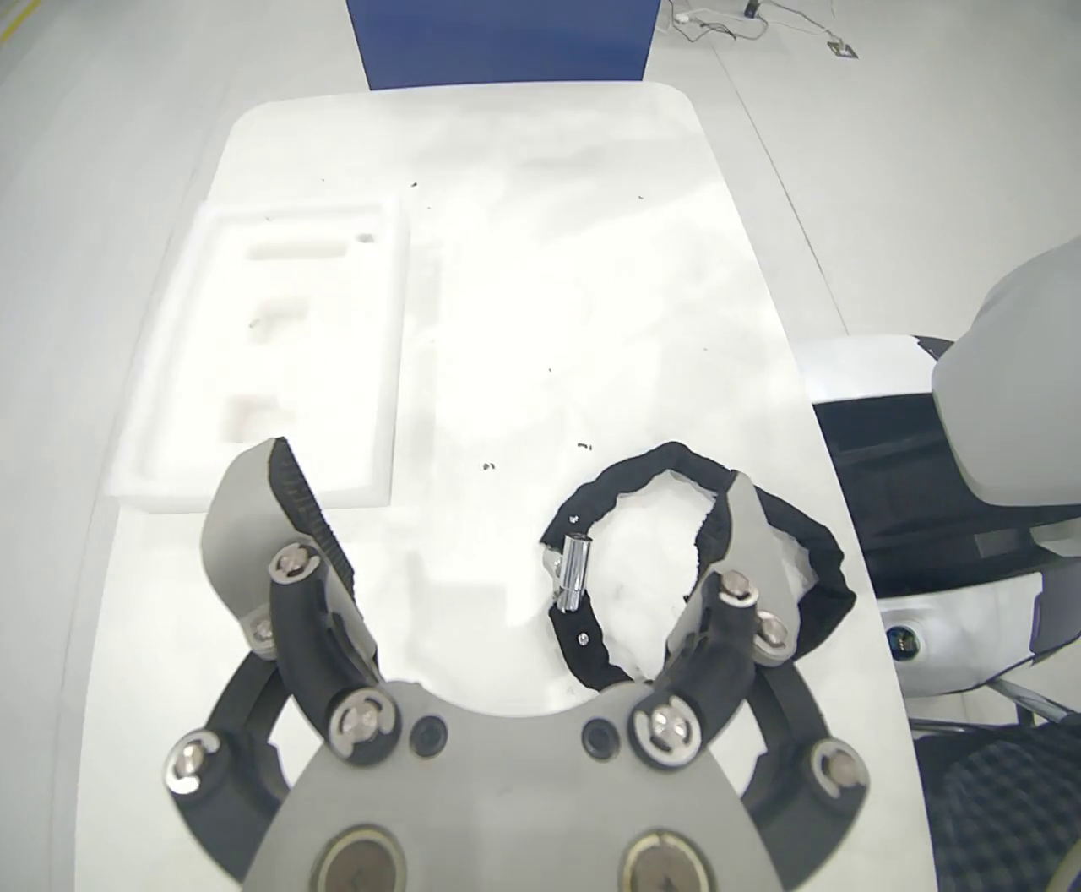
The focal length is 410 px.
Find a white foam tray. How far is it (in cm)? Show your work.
Pixel: (279, 317)
Opposite edges: (147, 346), (398, 365)
Span in pixels = √((398 - 147)² + (365 - 346)²) = 252 px
True span ≈ 22.3 cm
Depth = focal length · true span / span in pixels = 410 · 22.3 / 252 = 36.3 cm
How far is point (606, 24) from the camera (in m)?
0.491
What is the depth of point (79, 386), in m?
1.021
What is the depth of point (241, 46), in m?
1.566
